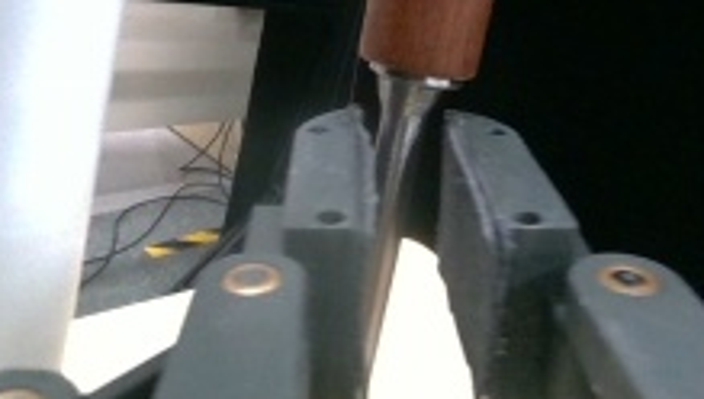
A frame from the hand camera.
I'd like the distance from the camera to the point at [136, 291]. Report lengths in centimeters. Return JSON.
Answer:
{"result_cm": 161.5}
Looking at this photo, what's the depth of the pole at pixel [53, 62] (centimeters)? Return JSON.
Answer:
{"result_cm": 9.2}
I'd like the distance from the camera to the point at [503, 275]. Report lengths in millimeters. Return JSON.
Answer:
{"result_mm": 80}
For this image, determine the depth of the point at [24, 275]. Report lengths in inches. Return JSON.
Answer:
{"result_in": 4.2}
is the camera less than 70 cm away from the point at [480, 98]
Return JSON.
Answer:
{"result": false}
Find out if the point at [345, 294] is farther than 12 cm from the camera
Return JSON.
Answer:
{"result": false}
